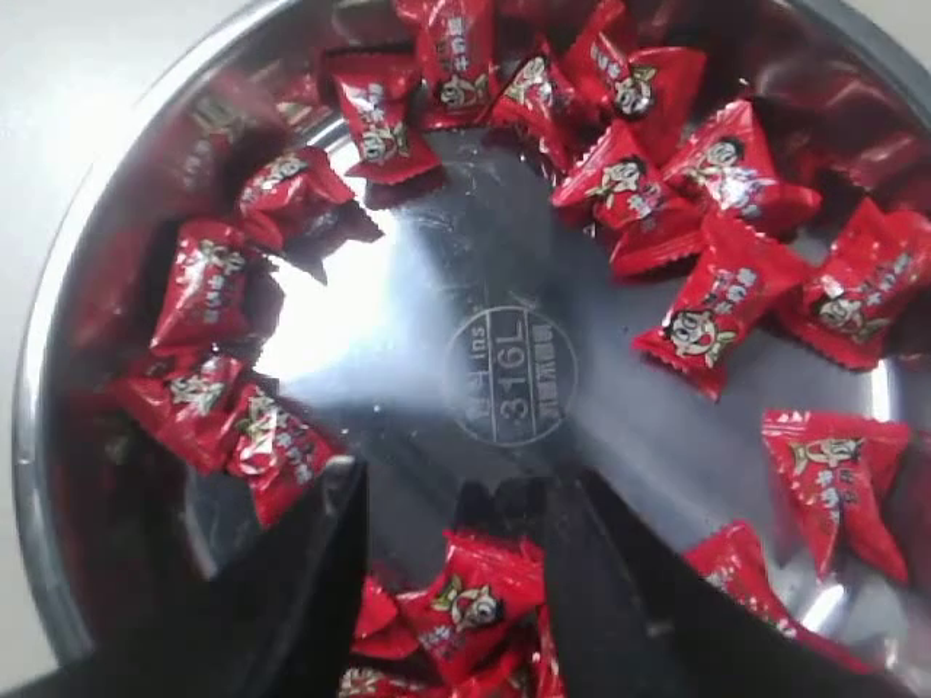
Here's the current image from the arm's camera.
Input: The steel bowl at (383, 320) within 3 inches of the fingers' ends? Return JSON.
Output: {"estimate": false}
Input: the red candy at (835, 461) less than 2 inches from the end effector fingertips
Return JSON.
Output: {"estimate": false}
